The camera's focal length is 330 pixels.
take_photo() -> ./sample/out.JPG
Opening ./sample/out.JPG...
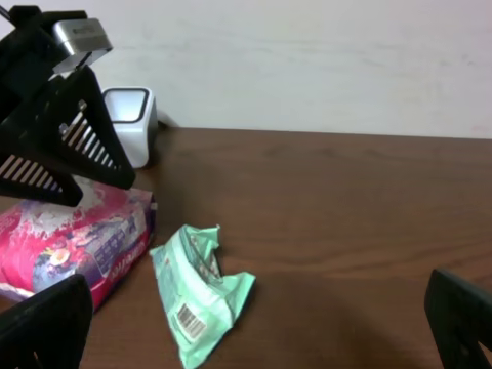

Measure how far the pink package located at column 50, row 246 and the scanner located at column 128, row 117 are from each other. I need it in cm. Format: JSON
{"value_cm": 26.9}
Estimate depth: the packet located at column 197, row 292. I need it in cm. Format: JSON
{"value_cm": 24.6}
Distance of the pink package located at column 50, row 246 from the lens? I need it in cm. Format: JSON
{"value_cm": 26.3}
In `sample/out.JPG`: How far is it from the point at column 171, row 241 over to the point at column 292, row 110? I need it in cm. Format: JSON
{"value_cm": 38.1}
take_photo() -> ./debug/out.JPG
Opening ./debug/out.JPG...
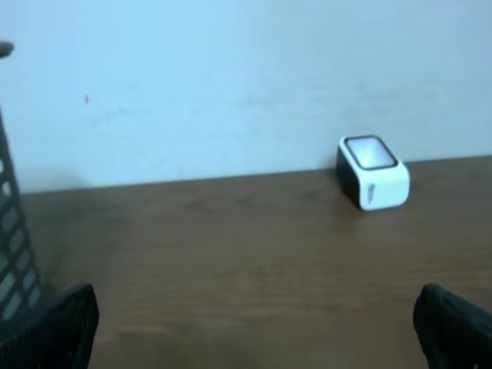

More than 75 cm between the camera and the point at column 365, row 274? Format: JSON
{"value": false}
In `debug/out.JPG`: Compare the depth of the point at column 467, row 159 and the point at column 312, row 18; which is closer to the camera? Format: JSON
{"value": "point at column 312, row 18"}
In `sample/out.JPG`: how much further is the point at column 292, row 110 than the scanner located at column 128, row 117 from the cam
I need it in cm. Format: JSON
{"value_cm": 10.4}
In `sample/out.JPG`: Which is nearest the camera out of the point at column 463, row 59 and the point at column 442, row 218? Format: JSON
{"value": "point at column 442, row 218"}
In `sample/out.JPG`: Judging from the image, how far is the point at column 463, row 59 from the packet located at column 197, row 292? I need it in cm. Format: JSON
{"value_cm": 56.1}
